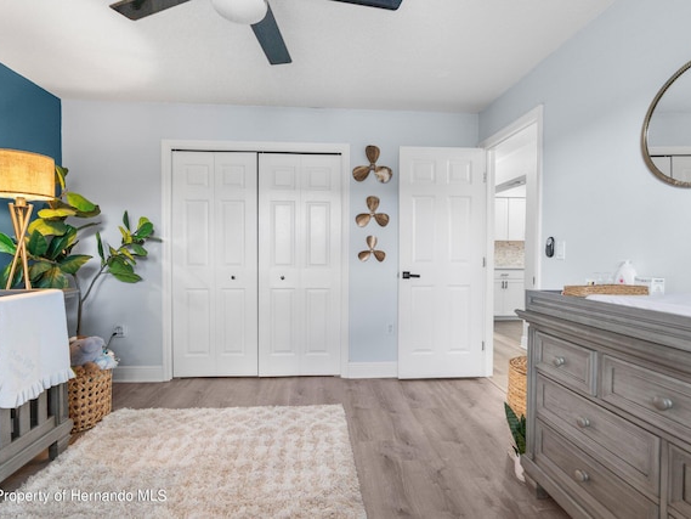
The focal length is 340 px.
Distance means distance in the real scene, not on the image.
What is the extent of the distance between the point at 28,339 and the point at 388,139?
119 inches

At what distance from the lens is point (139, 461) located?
1.87 m

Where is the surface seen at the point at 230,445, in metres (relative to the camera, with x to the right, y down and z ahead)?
(-0.71, 1.14, 2.05)

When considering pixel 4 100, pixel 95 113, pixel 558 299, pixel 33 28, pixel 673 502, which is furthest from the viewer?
pixel 95 113

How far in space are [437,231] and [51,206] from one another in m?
3.27

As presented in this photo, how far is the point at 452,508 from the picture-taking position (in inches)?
63.7

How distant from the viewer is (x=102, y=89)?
9.12 feet

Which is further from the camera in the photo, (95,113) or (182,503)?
(95,113)

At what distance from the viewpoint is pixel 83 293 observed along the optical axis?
3.02 metres

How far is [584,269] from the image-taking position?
2.02 meters

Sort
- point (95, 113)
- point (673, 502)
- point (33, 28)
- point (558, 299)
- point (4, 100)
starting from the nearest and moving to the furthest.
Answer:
1. point (673, 502)
2. point (558, 299)
3. point (33, 28)
4. point (4, 100)
5. point (95, 113)

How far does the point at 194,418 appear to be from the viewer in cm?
237

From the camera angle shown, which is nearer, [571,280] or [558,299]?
[558,299]

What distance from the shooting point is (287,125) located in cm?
317

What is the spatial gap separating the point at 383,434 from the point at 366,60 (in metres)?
2.56

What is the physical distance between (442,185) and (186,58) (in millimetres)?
2315

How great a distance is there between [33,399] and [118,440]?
1.85 ft

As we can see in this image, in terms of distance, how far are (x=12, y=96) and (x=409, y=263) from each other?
345cm

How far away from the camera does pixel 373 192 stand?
10.7ft

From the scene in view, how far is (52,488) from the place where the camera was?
164 centimetres

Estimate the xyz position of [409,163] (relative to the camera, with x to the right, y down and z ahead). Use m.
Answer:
(0.59, -0.89, 3.17)

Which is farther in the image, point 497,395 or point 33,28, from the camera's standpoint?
point 497,395

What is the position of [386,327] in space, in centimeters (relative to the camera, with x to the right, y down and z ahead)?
(39, 65, 328)
